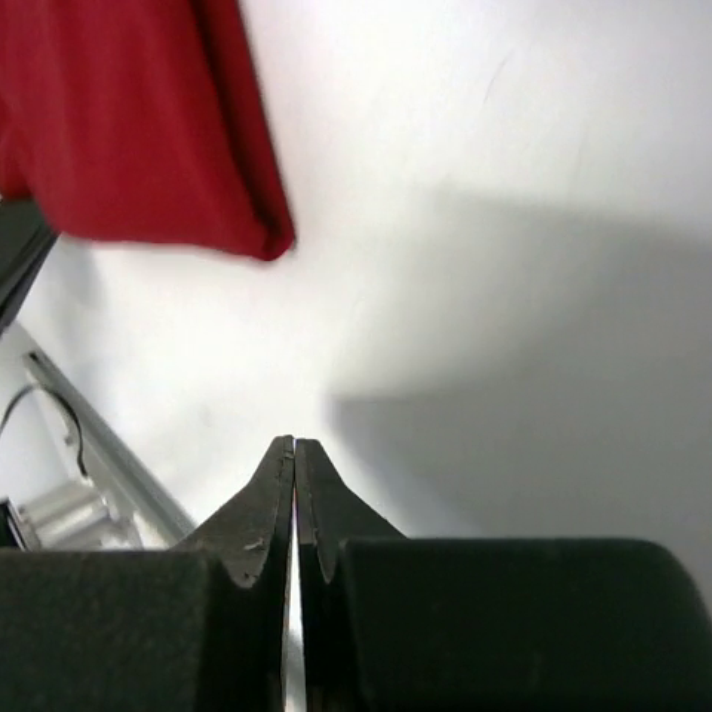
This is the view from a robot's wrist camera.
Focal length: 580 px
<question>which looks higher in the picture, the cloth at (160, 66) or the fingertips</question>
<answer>the cloth at (160, 66)</answer>
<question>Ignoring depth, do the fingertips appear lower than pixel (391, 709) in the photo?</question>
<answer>no</answer>
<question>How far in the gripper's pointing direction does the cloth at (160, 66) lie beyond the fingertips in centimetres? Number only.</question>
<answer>6.1</answer>
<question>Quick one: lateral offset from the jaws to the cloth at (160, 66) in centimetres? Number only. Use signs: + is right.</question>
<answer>-2.8</answer>
